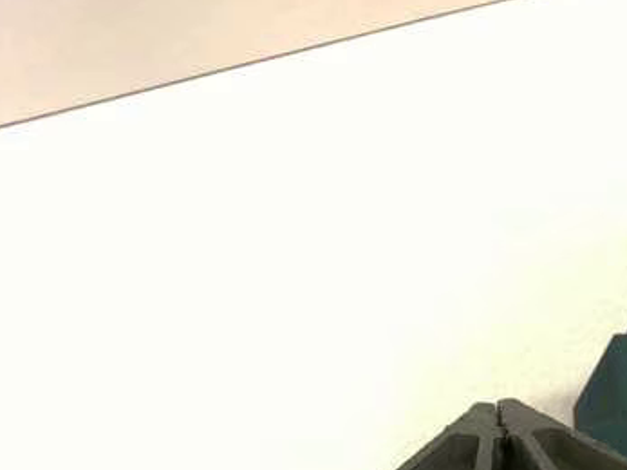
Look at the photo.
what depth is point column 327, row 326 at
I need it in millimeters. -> Somewhere near 361mm.
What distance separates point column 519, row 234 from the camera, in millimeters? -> Its depth is about 378mm.
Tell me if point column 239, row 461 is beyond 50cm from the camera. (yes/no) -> no
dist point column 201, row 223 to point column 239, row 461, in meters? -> 0.122m
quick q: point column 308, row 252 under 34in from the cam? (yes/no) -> yes
